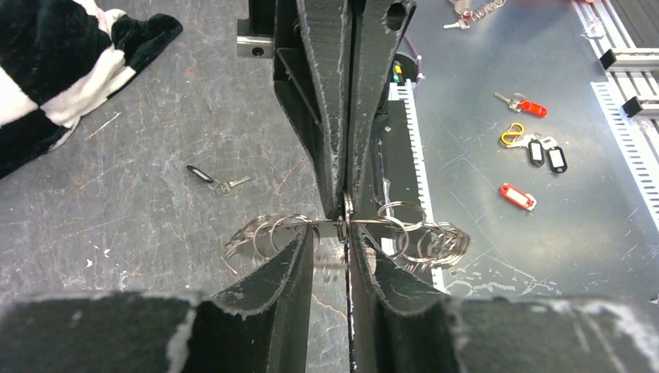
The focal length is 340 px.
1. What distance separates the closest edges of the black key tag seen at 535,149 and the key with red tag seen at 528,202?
5.9cm
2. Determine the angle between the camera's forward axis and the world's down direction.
26 degrees
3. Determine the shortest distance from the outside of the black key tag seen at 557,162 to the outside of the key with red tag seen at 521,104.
6.8cm
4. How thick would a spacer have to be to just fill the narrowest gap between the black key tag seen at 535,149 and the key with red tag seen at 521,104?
5.4cm
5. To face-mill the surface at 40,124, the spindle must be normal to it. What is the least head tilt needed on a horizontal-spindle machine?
8 degrees
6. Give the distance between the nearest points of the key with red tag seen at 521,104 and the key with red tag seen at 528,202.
15.4cm
